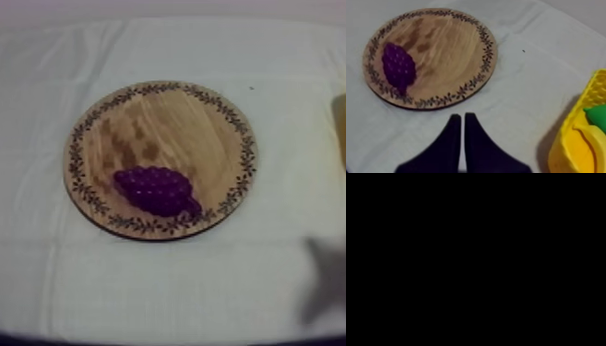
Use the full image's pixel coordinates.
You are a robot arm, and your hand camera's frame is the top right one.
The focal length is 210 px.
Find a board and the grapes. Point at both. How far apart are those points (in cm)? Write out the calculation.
Board: at (445, 41), depth ≈ 47.5 cm
Grapes: at (399, 67), depth ≈ 36.4 cm
Offset in the image plane ≈ 9.6 cm
Depth offset = 47.5 - 36.4 = 11.1 cm
Distance = √(offset in the image plane² + depth offset²) = √(9.6² + 11.1²) = 14.7 cm
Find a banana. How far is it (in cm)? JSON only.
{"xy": [604, 150], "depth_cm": 29.6}
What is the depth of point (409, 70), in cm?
37.4
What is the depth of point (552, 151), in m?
0.274
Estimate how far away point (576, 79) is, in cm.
43.0
